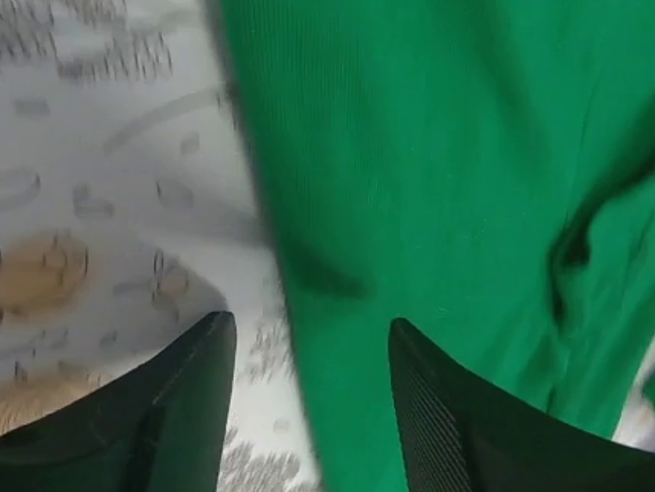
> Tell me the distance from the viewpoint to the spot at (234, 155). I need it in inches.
4.9 inches
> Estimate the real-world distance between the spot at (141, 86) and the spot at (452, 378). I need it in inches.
2.9 inches
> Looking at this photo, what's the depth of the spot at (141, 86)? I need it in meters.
0.104 meters
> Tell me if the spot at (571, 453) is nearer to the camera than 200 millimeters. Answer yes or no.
yes
